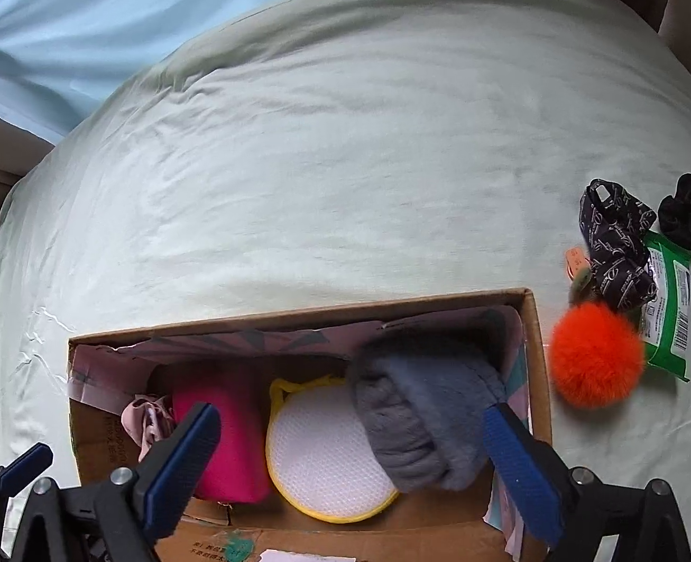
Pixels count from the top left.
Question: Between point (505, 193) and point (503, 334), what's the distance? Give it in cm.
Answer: 14.0

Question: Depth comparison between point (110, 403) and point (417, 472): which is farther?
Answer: point (110, 403)

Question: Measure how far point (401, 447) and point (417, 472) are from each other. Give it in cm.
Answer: 1.9

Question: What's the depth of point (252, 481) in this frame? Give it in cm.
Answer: 19.1

